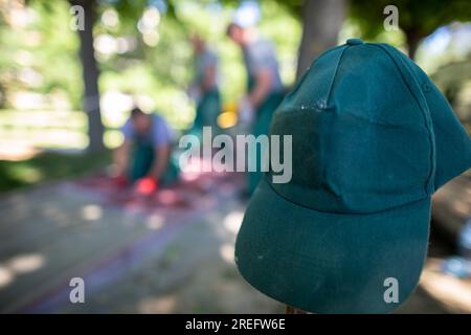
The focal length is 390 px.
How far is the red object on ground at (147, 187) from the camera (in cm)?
460.9
